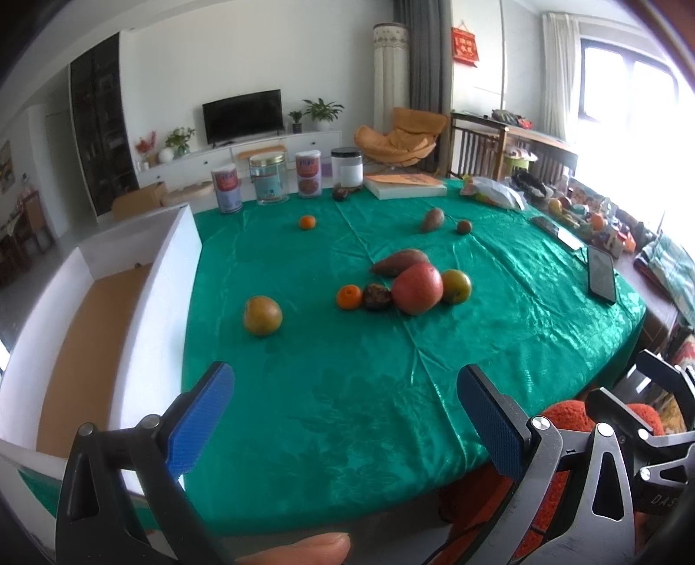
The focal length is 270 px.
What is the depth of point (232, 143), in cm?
243.0
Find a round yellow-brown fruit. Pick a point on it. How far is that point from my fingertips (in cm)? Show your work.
Where the fingertips would meet: at (344, 356), depth ≈ 13.1 cm
Round yellow-brown fruit: at (262, 315), depth ≈ 29.0 cm
Ahead = object depth − fingertip depth = 29.0 − 13.1 = 15.9 cm
Right of the fingertips ≈ -9.3 cm
Down from the fingertips ≈ -0.2 cm
Total distance = √(ahead² + right² + down²) = √(15.9² + (-9.3)² + (-0.2)²) = 18.4 cm
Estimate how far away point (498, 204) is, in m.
0.625
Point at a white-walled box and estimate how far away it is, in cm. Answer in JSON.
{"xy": [165, 278], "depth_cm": 27.6}
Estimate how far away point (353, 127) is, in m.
2.688
